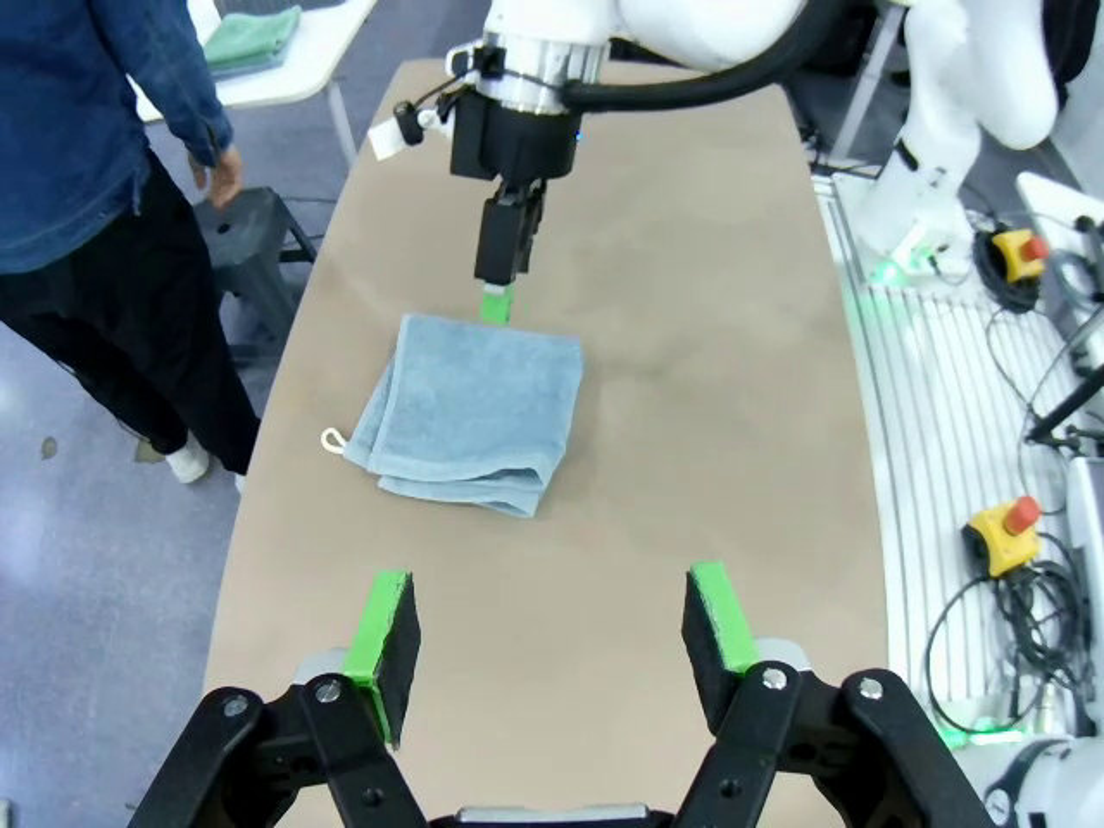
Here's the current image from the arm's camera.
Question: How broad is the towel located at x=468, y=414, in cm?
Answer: 19.5 centimeters

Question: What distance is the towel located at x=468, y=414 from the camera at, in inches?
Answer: 22.7 inches

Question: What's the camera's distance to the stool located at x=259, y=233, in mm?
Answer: 1319 millimeters

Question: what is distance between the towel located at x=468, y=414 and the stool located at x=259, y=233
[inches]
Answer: 41.6 inches

